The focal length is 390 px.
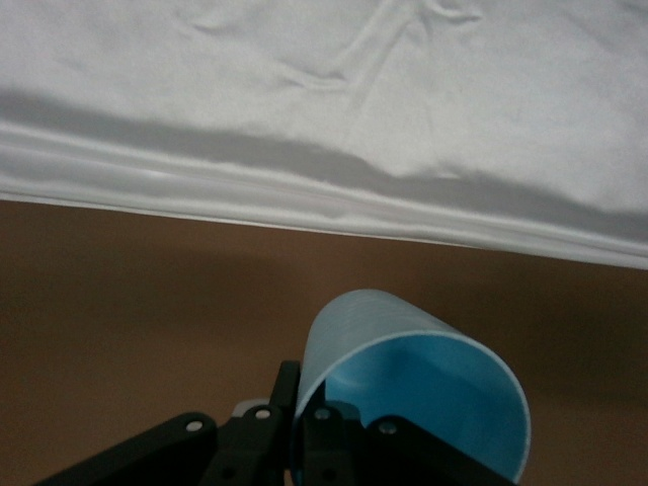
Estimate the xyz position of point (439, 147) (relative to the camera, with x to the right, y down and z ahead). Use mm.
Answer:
(93, -82, 322)

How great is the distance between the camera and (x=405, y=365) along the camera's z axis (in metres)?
0.206

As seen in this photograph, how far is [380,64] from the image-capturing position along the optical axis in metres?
0.309

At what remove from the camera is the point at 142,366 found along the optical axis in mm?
341

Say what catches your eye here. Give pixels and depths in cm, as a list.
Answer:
- blue cup (405, 385): 20.1 cm

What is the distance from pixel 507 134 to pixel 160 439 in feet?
1.081

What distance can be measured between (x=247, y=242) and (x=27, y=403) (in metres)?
0.240

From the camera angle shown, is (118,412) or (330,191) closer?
(330,191)

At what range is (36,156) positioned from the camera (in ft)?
0.977

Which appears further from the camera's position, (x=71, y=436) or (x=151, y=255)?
(x=71, y=436)

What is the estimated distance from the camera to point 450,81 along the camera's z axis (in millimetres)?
316

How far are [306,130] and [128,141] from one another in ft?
0.453

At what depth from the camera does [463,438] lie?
16.1 centimetres

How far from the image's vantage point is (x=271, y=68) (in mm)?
304

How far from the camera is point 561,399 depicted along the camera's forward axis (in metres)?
0.378

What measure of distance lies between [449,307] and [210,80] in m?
0.276

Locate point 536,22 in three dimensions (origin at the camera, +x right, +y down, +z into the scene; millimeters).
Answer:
(169, -181, 314)
